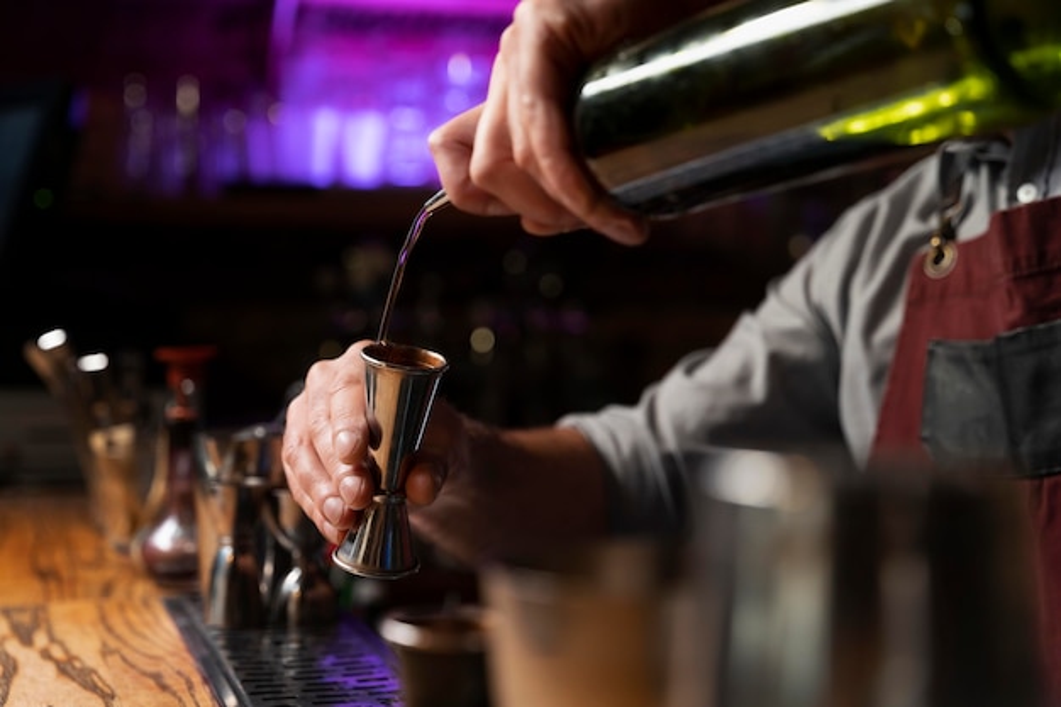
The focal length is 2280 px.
As the crow flies, the spot at 994,441 to the jigger cup @ 392,456 is 1.4 feet.
As the crow flies, the bottle on counter @ 175,475 to the spot at 482,477 is 0.9 feet.
As the crow flies, the spot at 749,497 to the shirt sleeve @ 777,363 is 2.7 feet.
The bottle on counter @ 175,475 has a depth from the camera of 5.2 feet.
The estimated depth of the jigger cup @ 392,456 from the camera is 3.6 feet.
Judging by eye, the shirt sleeve @ 777,363 is 5.1 feet from the camera.
The z-distance from the camera to the spot at 994,441 is 4.4 feet.
